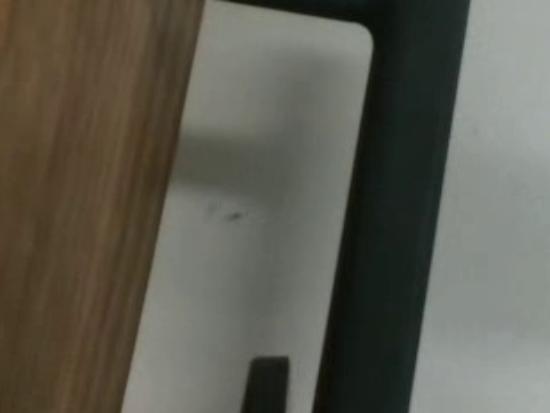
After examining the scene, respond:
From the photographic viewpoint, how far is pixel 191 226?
0.840ft

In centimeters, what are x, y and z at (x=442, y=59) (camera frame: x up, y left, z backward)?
(2.3, -2.7, -17.0)

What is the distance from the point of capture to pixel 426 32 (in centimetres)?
17.0

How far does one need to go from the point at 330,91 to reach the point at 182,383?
77 mm

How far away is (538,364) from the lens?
0.238 metres

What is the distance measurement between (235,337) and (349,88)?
6.6 centimetres

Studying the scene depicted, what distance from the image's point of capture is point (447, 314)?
0.242 metres

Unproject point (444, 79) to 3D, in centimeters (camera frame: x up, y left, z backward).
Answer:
(2.0, -2.7, -17.0)

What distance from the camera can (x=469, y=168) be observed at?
246mm

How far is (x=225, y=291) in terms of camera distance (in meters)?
0.253

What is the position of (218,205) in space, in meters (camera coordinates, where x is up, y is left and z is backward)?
(0.000, 0.013, -0.256)

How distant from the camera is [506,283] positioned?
0.791 feet

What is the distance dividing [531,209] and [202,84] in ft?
0.275

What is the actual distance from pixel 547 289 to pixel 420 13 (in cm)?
9.4

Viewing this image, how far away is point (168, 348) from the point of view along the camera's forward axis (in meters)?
0.252

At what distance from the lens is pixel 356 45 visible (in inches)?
10.29
